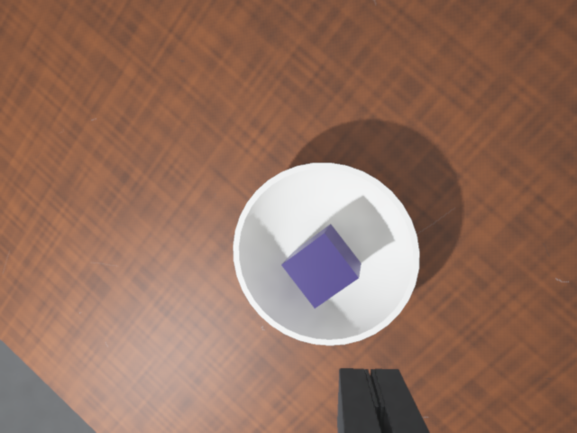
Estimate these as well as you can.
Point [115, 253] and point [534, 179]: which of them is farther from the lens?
Point [115, 253]
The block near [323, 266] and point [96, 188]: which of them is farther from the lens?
Point [96, 188]
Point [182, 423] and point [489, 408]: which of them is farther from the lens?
Point [182, 423]
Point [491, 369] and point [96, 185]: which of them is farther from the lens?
Point [96, 185]
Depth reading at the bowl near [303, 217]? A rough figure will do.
About 0.24 metres
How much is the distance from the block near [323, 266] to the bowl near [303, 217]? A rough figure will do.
About 0.04 metres
